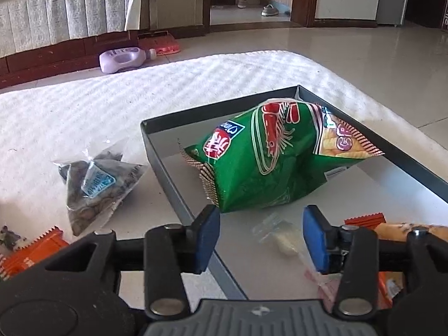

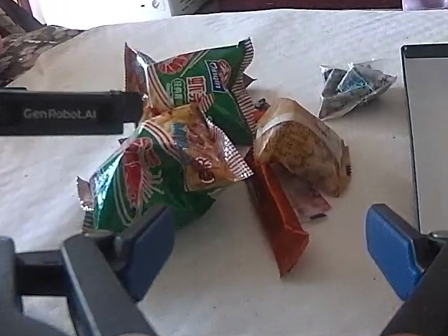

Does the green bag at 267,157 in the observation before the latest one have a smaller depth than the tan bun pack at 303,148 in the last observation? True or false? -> True.
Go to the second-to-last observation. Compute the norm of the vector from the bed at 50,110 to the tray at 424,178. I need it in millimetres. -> 425
